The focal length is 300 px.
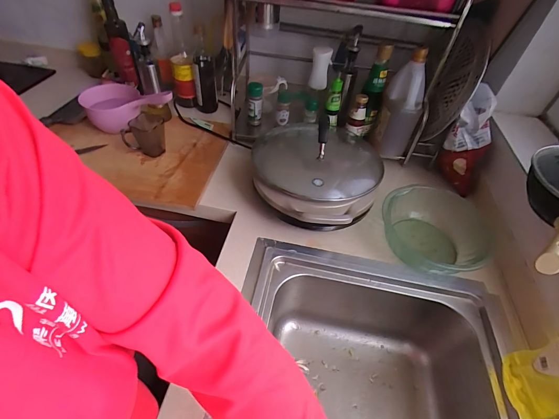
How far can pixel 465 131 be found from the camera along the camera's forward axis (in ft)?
2.345

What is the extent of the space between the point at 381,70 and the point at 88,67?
105.5 cm

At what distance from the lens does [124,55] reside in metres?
0.943

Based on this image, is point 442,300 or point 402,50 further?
point 402,50

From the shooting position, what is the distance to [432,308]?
598 mm

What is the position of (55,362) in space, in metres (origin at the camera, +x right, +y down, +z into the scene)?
(-0.132, 0.090, 0.178)

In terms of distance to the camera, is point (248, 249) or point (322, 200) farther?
point (248, 249)

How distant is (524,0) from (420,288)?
0.574 meters

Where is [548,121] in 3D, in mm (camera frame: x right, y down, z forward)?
(702, -229, 789)

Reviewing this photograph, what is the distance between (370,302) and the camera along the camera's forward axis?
25.86 inches

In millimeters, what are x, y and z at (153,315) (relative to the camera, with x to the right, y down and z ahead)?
(-83, 70, 200)

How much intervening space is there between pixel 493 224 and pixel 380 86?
424mm

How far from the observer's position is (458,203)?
677 millimetres

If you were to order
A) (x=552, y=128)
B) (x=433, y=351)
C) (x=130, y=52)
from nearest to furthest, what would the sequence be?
(x=433, y=351) < (x=552, y=128) < (x=130, y=52)

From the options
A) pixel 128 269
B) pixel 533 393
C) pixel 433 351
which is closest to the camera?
pixel 128 269

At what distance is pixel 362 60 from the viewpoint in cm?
86.4

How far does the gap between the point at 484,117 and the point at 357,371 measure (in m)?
0.648

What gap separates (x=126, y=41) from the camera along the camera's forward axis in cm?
90.8

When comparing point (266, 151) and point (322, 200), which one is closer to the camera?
point (322, 200)

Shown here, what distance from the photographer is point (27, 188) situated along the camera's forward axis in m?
0.150

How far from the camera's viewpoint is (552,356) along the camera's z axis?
416mm

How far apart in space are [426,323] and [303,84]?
0.839 m

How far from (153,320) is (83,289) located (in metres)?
0.047
